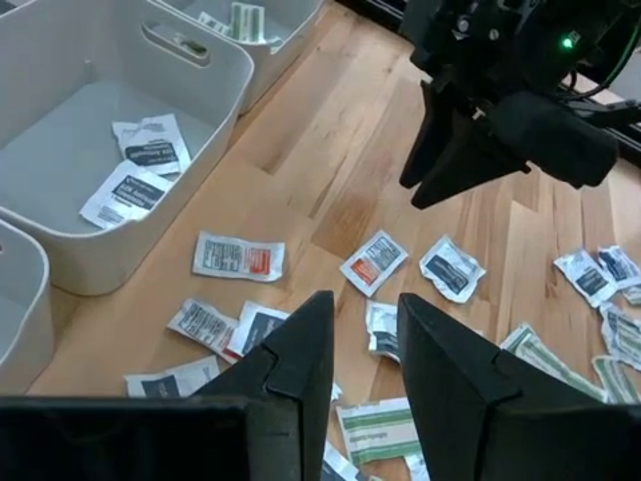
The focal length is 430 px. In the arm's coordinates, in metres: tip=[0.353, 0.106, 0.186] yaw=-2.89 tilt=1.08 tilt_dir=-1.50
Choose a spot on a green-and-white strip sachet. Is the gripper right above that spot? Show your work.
Green-and-white strip sachet: pixel (377, 422)
Where the gripper would land: (250, 477)
Offset right in the picture ≈ 0.077 m
Offset up in the picture ≈ 0.036 m
Picture right, in the arm's axes = (cos(yaw), sin(yaw)) = (cos(-2.89), sin(-2.89)) = (-0.969, -0.249)
Picture up, in the arm's axes = (-sin(yaw), cos(yaw)) = (0.249, -0.969)
Move = offset right · picture right + offset up · picture up = 0.077 · (-0.969, -0.249) + 0.036 · (0.249, -0.969) = (-0.066, -0.054) m
New position = tip + move = (0.353, 0.106) + (-0.066, -0.054) = (0.287, 0.052) m
Distance to move = √((-0.066)² + (-0.054)²) = 0.085 m
Lined up (within 0.02 m)? 0.085 ≥ 0.02, so no
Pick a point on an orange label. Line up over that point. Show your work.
Orange label: pixel (365, 269)
Where the gripper would land: (250, 477)
Offset right in the picture ≈ 0.071 m
Offset up in the picture ≈ 0.152 m
Picture right, in the arm's axes = (cos(yaw), sin(yaw)) = (cos(-2.89), sin(-2.89)) = (-0.969, -0.249)
Picture up, in the arm's axes = (-sin(yaw), cos(yaw)) = (0.249, -0.969)
Move = offset right · picture right + offset up · picture up = 0.071 · (-0.969, -0.249) + 0.152 · (0.249, -0.969) = (-0.031, -0.165) m
New position = tip + move = (0.353, 0.106) + (-0.031, -0.165) = (0.322, -0.059) m
Distance to move = √((-0.031)² + (-0.165)²) = 0.168 m
Lined up before the move (within 0.02 m)? 0.168 ≥ 0.02, so no
